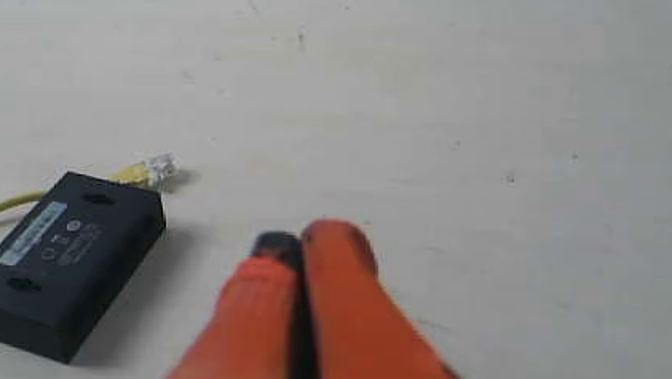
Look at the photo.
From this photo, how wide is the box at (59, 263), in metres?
about 0.058 metres
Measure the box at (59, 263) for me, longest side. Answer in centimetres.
about 8.7 centimetres
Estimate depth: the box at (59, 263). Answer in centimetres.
about 34.4 centimetres
